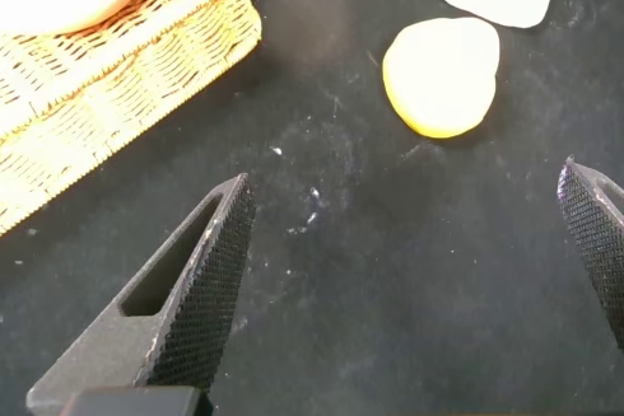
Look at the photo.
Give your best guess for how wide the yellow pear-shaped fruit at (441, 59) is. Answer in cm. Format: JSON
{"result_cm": 7}

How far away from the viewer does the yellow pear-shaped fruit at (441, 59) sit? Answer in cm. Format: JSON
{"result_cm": 25}

